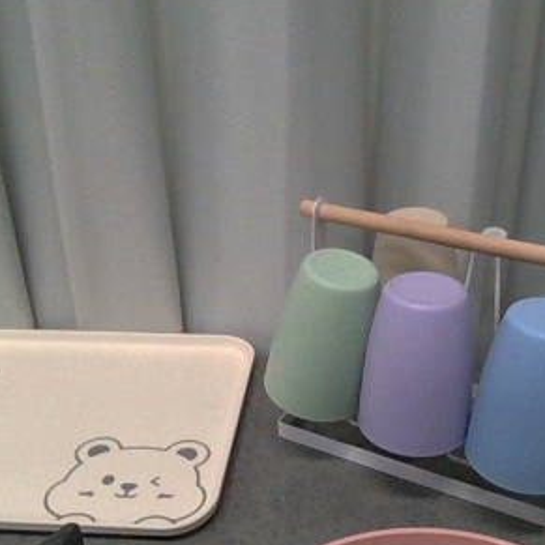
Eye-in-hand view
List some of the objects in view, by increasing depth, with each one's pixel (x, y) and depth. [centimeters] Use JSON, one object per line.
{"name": "purple cup", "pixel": [418, 369], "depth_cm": 47.2}
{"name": "green cup", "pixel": [317, 351], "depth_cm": 50.9}

